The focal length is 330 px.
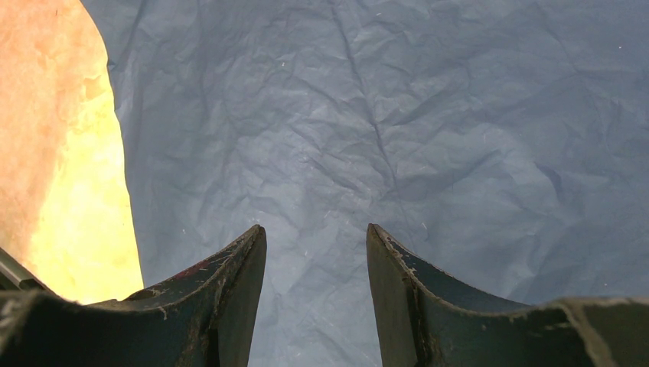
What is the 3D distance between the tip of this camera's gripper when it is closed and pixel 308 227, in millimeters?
118

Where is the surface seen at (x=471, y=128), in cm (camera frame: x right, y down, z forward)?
(9.8, -3.8, 22.0)

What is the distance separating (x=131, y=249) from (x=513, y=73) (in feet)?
1.238

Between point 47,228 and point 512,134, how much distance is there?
50.2 centimetres

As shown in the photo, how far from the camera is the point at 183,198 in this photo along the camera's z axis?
0.319 meters

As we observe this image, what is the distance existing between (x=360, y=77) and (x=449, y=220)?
0.416 feet

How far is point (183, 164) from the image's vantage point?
32.2cm

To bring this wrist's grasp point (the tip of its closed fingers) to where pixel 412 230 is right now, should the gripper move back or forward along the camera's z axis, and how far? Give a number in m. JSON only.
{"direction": "forward", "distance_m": 0.081}

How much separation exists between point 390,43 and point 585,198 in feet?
0.543

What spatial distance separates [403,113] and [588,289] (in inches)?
6.05

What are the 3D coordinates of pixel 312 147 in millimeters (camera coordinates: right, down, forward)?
(-10, -31, 270)

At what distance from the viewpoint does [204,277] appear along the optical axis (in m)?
0.086

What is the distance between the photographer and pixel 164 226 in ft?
1.070

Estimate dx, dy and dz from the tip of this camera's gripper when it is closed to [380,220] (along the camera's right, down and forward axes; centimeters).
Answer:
(4.5, 0.5, 9.3)

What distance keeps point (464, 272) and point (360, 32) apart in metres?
0.194

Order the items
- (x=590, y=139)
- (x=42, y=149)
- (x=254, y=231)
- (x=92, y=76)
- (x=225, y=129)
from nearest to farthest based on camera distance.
(x=254, y=231) → (x=590, y=139) → (x=225, y=129) → (x=92, y=76) → (x=42, y=149)

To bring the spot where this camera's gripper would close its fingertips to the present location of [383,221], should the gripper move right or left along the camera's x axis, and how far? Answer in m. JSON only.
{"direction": "right", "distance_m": 0.046}

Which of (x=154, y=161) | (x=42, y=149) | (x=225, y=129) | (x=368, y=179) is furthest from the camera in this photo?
(x=42, y=149)

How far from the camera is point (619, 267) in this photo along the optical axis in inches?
7.00

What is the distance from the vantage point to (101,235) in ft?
1.187

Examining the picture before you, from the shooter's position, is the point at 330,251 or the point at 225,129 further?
the point at 225,129

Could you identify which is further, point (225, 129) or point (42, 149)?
point (42, 149)

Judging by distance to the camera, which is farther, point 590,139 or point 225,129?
point 225,129

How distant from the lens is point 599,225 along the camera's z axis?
0.606 ft

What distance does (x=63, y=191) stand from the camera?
0.391m

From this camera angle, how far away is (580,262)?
0.185 meters

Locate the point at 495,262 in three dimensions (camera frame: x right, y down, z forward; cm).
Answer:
(10.6, 4.8, 20.4)
